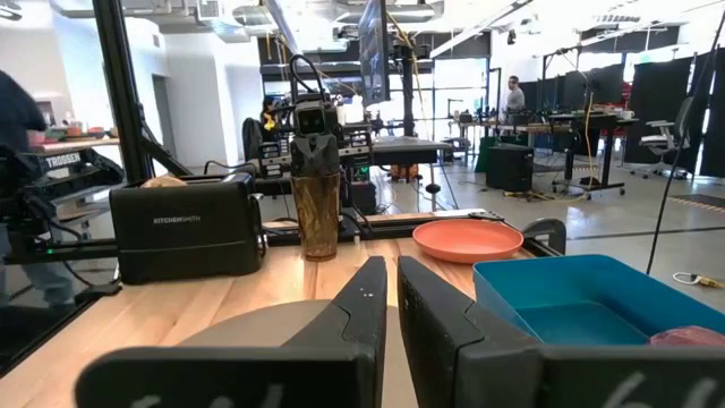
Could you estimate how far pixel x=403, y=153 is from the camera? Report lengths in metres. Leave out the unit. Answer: 1.3
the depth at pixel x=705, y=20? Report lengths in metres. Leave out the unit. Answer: 4.7
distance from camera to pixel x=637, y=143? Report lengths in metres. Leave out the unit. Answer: 4.8
